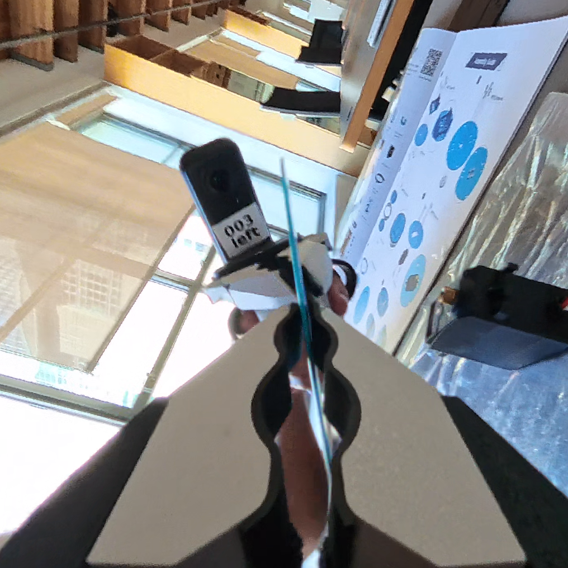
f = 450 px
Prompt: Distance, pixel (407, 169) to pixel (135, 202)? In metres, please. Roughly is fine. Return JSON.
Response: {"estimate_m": 3.2}

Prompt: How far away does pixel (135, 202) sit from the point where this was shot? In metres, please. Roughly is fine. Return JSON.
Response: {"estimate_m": 3.4}

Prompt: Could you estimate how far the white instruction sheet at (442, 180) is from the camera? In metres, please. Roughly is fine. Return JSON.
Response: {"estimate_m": 0.3}

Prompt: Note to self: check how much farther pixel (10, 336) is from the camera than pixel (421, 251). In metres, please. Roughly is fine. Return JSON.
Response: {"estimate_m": 1.8}

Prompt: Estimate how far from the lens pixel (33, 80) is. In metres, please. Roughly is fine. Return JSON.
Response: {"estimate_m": 4.4}

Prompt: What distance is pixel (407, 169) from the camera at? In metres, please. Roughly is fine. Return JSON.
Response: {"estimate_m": 0.4}

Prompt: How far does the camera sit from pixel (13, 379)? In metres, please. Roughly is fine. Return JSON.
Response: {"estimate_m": 2.1}

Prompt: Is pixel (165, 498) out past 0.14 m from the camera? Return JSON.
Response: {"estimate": false}

